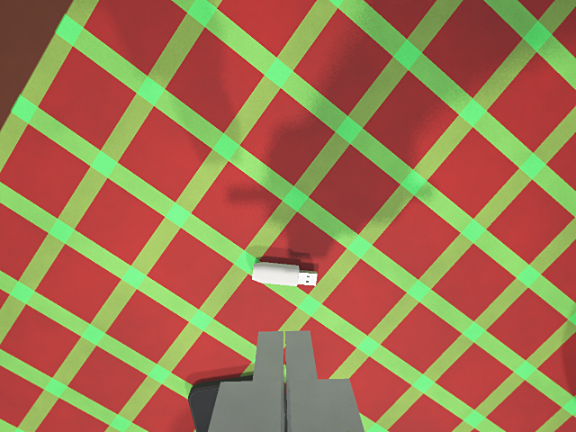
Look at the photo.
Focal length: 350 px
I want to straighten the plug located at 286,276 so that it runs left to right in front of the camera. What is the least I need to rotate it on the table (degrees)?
7°
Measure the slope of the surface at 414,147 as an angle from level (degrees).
0°
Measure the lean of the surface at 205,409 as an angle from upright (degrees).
90°
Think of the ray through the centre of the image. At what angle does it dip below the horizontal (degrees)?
76°
